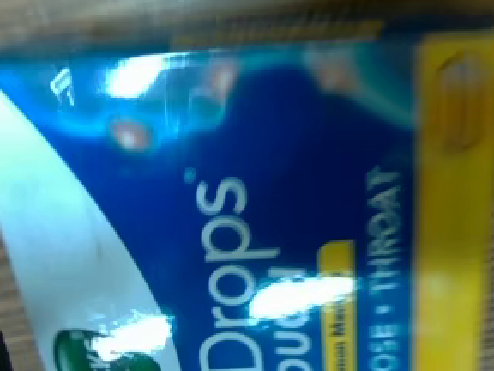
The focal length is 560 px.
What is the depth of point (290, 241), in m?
0.089
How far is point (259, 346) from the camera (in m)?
0.097
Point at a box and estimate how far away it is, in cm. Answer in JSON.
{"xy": [242, 167], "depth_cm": 8.5}
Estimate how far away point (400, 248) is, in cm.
8.9
